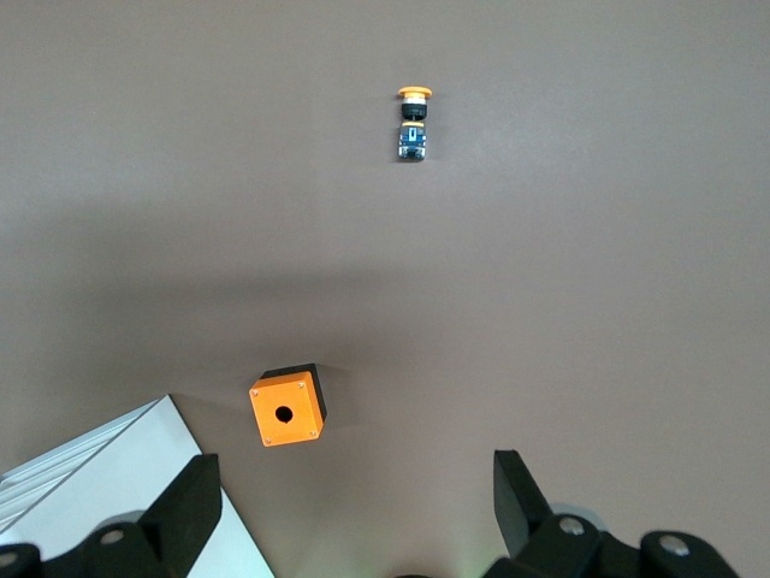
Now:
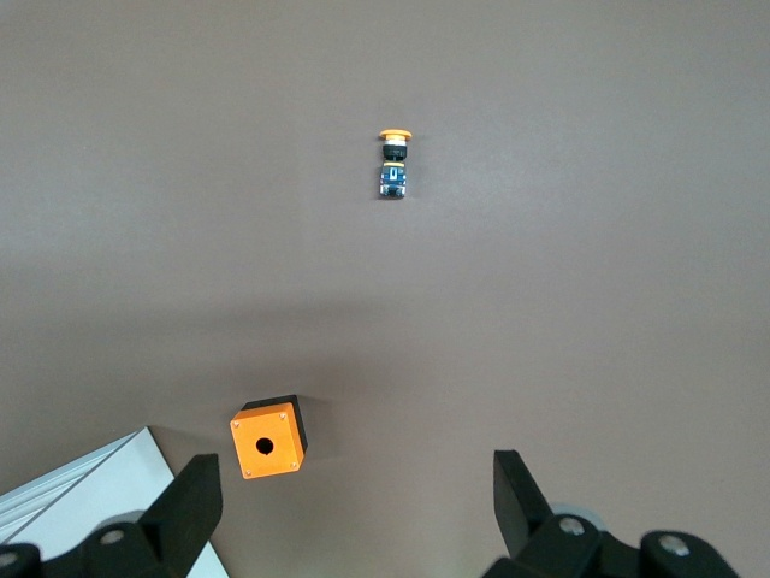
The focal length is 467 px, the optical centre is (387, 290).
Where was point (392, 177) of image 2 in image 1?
[411, 138]
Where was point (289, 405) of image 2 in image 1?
[307, 374]
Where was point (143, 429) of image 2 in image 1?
[165, 397]
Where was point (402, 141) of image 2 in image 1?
[422, 99]
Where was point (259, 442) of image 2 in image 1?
[278, 410]
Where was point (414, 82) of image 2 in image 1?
[434, 35]
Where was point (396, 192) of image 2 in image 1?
[415, 153]
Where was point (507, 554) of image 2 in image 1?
on the gripper
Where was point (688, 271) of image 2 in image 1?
[726, 235]
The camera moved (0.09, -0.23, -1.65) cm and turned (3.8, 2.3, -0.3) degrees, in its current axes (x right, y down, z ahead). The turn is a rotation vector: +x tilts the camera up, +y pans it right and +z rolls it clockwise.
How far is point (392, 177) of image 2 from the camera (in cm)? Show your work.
In image 1: (411, 138)
Lens distortion: small
With the camera's turn undone = (411, 138) rotated by (-3.8, -2.3, 0.3) degrees = (393, 172)
Disparity in y = 172 - 177 = -5 px, too small to triangulate
Estimated depth: about 55.0 cm
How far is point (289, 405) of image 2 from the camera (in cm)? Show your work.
In image 1: (307, 374)
Lens distortion: small
With the camera's turn undone = (307, 374) rotated by (-3.8, -2.3, 0.3) degrees = (286, 407)
Disparity in x = 286 - 289 = -3 px, too small to triangulate
Estimated depth: about 59.0 cm
